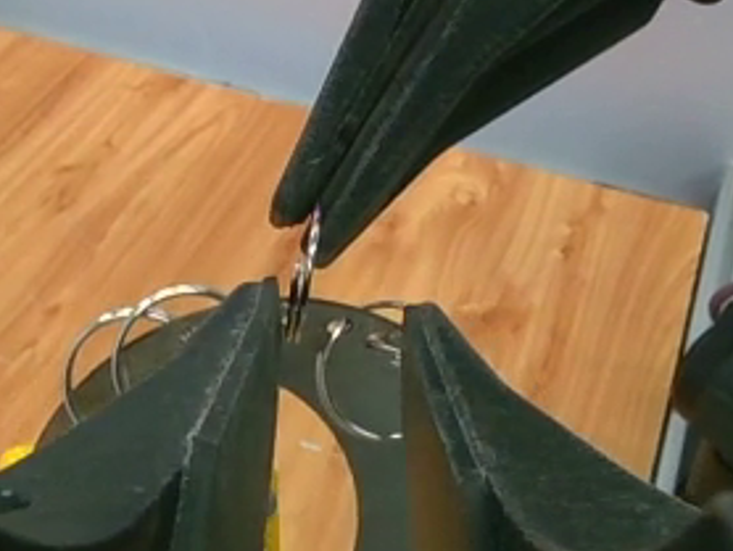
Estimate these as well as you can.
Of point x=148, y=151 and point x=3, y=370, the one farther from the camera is point x=148, y=151.
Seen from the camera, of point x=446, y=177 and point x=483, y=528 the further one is point x=446, y=177.
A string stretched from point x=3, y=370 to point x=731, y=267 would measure 47.2 cm.
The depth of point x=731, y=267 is 69.8 cm.
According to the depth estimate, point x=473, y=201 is 73.5 cm from the camera.
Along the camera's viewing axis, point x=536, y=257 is 69.9 cm out.
